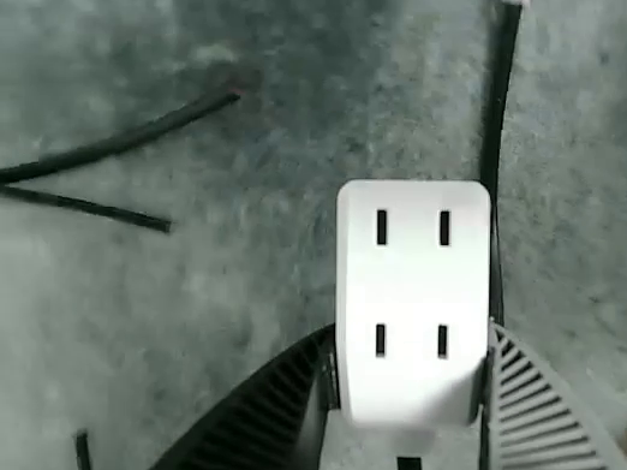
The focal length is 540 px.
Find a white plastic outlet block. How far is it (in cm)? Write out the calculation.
Position in the image: (412, 237)
Edges: (411, 428), (414, 181)
Apparent size = √((414 − 411)² + (428 − 181)²) = 247 px
Actual size ≈ 5.4 cm
Distance = focal length × actual size ÷ apparent size = 540 × 5.4 ÷ 247 = 11.8 cm
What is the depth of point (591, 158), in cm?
18.3
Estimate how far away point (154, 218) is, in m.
0.198
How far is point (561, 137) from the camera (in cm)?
18.1
